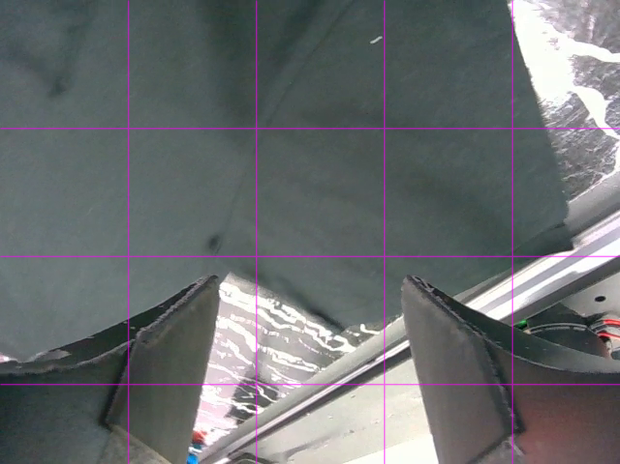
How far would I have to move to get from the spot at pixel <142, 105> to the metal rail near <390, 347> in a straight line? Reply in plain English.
26.5 cm or so.

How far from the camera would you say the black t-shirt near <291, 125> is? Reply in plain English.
I'd estimate 20.5 cm.

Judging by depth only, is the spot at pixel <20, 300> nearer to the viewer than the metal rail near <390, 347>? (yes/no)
no

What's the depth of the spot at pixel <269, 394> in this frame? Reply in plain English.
I'd say 44.2 cm.

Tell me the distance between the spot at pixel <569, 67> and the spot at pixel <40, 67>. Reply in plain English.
Straight line: 26.5 cm.

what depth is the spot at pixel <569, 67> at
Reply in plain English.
Approximately 16.3 cm.

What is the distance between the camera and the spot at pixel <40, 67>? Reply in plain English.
I'd say 20.5 cm.

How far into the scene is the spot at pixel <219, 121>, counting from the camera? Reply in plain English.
Estimated at 21.0 cm.

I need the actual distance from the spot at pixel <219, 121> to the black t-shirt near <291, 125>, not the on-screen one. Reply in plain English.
Straight line: 4.1 cm.

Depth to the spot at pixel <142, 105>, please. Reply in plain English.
21.0 cm or so.

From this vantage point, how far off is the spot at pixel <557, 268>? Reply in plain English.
The camera is 24.2 cm from the spot at pixel <557, 268>.

